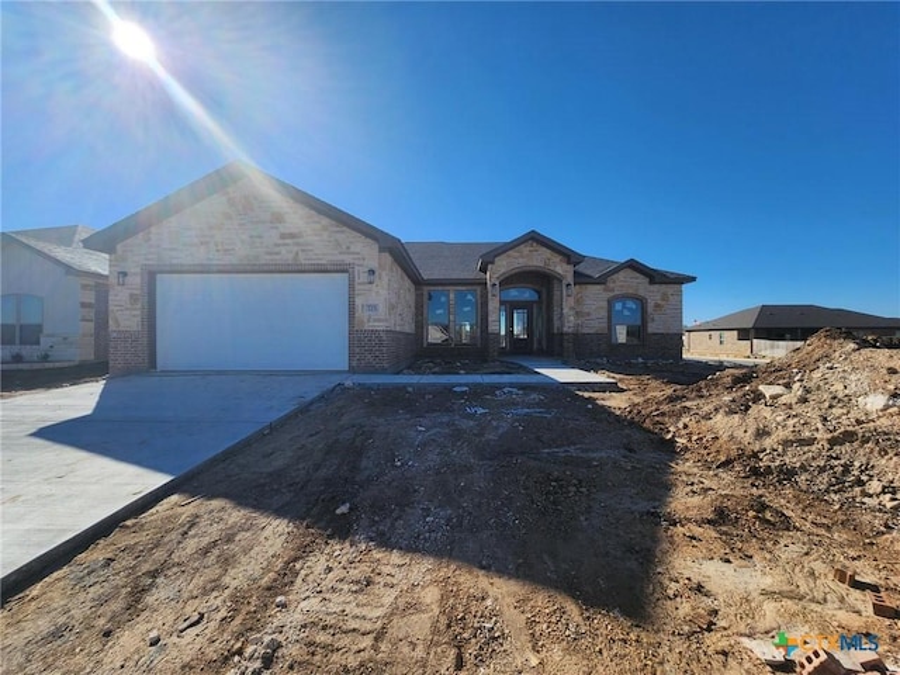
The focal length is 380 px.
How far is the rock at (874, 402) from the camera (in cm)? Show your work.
Edges: (858, 402), (891, 402)
True size ≈ 36.4 cm
Apparent size = 891 − 858 = 33 px
Depth = focal length × true size ÷ apparent size = 380 × 36.4 ÷ 33 = 419.2 cm
